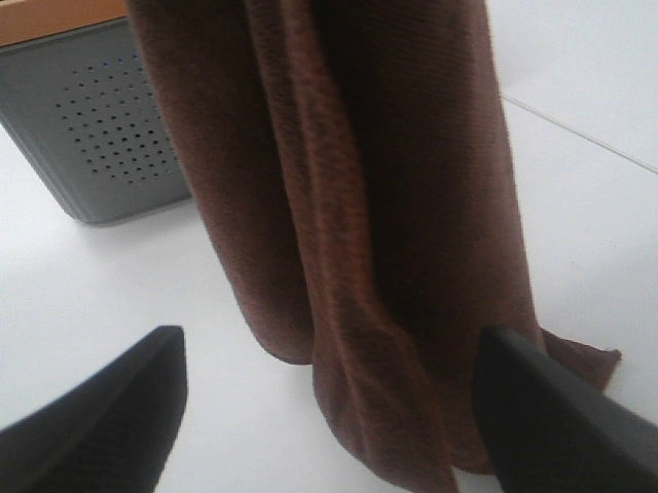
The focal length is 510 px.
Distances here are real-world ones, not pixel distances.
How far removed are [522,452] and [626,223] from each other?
22.9 cm

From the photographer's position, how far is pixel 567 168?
308 millimetres

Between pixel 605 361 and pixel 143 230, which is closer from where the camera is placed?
pixel 605 361

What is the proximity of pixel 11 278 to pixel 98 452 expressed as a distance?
0.904ft

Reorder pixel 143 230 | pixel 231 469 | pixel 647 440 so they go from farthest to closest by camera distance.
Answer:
pixel 143 230
pixel 231 469
pixel 647 440

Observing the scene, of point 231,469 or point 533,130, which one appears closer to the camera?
point 231,469

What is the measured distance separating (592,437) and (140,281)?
259 millimetres

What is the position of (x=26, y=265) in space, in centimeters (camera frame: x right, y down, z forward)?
(-18.1, 2.2, 31.1)

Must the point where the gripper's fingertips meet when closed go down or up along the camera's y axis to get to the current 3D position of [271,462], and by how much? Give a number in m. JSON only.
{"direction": "down", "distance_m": 0.075}

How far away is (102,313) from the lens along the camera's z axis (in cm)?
28.5

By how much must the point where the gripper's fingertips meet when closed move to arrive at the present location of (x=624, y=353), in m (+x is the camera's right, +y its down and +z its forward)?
(0.140, 0.028, 0.126)

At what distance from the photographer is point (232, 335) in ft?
0.869

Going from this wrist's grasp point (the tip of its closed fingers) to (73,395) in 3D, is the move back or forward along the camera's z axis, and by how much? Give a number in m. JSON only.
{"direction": "back", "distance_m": 0.035}

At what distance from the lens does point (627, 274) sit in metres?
0.267

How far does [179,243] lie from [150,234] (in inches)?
0.81

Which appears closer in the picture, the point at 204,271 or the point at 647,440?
the point at 647,440

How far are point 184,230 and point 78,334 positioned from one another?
0.079 m

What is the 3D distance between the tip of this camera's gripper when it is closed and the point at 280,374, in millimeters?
141

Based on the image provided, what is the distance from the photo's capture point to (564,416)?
0.267ft

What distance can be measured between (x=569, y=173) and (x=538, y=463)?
9.90 inches

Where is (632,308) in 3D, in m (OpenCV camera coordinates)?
(0.151, 0.040, 0.258)

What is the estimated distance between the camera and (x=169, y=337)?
10.8cm

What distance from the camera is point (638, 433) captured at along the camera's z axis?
0.075 m

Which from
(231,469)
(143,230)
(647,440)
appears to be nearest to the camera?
(647,440)

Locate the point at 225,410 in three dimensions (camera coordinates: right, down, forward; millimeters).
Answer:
(-49, 87, 247)

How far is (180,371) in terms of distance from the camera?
0.375 feet

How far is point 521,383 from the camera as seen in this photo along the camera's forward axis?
0.096 m
